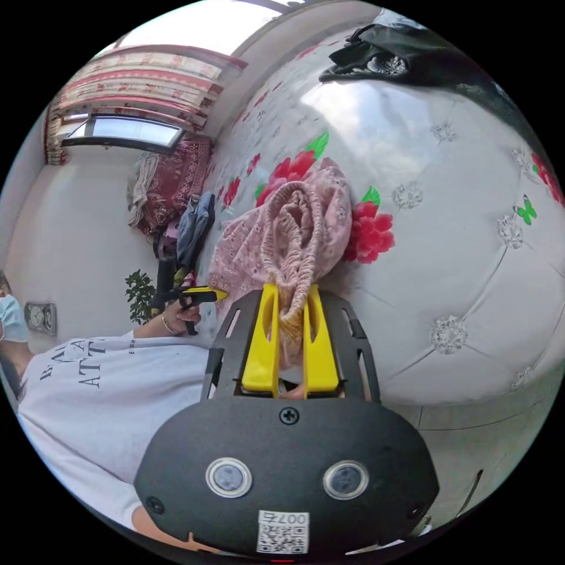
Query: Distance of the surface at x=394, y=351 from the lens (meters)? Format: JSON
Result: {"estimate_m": 0.136}
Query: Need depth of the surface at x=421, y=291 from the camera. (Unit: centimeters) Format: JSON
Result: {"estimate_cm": 12.3}
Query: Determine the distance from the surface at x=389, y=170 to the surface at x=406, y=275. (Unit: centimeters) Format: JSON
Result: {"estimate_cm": 13.0}
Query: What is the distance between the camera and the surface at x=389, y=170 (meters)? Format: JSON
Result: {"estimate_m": 0.145}
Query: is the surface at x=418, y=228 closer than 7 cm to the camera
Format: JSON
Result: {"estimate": false}
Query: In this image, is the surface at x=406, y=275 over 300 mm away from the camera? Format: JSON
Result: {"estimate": false}
